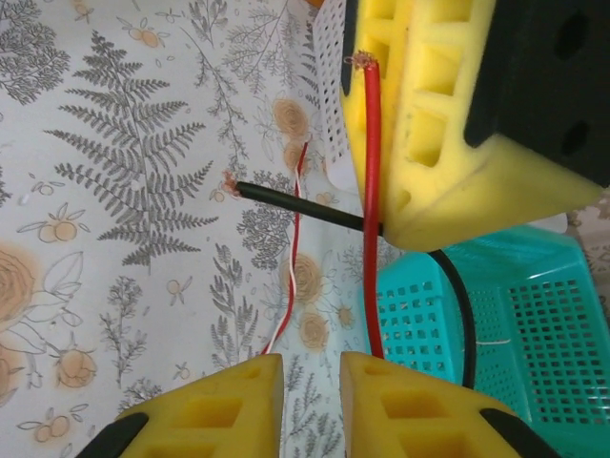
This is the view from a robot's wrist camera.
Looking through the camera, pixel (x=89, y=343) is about 19.5 cm away.
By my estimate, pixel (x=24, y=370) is 17.5 cm from the camera.
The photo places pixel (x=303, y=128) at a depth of 35.0 cm.
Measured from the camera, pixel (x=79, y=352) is 19.1 cm away.
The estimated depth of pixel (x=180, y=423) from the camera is 6.2 cm.
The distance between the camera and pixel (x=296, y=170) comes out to 32.8 cm.
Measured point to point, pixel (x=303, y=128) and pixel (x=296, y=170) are 4.8 cm apart.
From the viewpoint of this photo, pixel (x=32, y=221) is 19.3 cm away.
